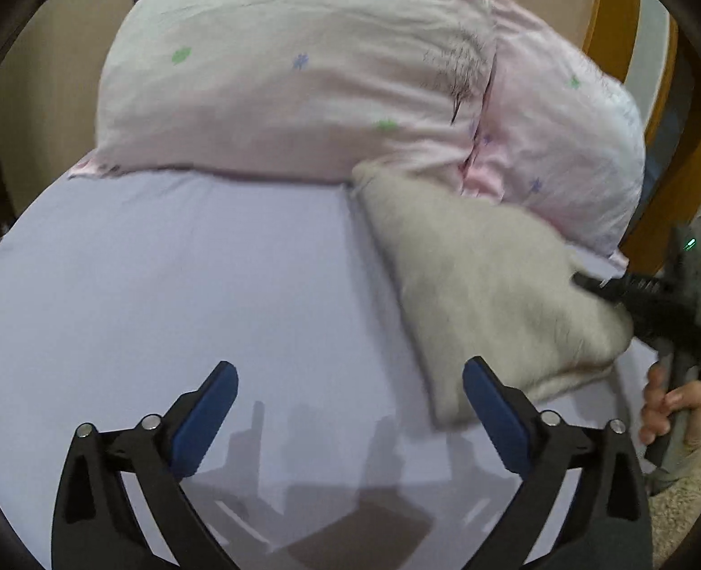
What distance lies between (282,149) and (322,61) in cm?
10.1

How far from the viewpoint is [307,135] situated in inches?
9.65

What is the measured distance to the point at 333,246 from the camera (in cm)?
22.4

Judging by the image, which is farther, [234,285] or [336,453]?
[234,285]

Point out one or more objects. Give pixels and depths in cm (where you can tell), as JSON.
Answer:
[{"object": "lavender bed sheet", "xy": [172, 283], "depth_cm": 17.0}, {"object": "small beige fleece garment", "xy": [479, 277], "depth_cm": 15.2}, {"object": "pink pillow", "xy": [307, 80], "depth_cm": 21.4}, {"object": "wooden headboard", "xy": [623, 34]}]

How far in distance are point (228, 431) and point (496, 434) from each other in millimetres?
124

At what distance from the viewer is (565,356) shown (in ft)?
0.479

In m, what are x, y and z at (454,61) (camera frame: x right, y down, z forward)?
(0.121, -0.261, 0.230)

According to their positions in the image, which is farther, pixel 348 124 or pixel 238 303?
pixel 348 124

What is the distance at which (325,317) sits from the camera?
0.591 feet

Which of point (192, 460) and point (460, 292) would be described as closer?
point (192, 460)

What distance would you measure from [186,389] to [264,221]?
0.151 metres

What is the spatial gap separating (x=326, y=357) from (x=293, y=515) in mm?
94

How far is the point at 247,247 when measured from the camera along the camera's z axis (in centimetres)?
20.5

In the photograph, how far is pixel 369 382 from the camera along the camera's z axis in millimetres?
156

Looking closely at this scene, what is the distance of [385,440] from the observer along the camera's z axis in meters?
0.135

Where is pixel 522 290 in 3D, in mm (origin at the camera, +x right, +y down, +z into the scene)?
(107, 4, 151)

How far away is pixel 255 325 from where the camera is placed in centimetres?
16.6
